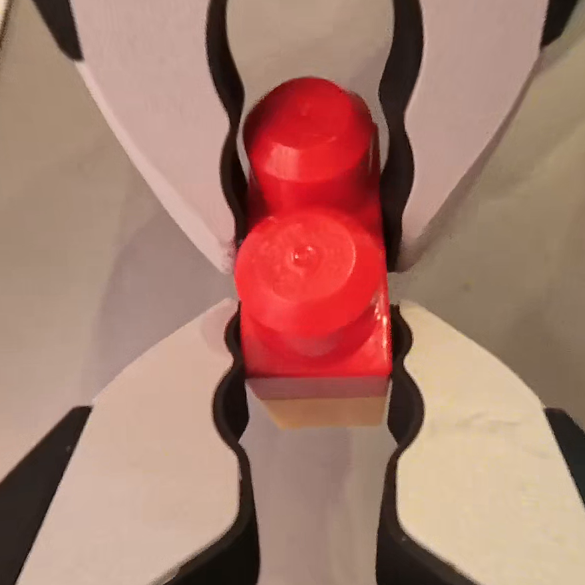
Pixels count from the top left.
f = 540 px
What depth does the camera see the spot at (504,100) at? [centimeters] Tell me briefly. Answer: Maybe 10.0 cm.
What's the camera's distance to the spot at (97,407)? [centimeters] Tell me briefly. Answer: Approximately 9.2 cm.
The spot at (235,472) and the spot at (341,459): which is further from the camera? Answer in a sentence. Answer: The spot at (341,459) is further.
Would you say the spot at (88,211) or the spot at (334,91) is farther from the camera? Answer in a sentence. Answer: The spot at (88,211), it's more distant.
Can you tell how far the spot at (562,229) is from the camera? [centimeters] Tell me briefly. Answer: 21.4 cm, roughly.
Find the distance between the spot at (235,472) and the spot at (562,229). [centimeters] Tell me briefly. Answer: Straight line: 18.7 cm.
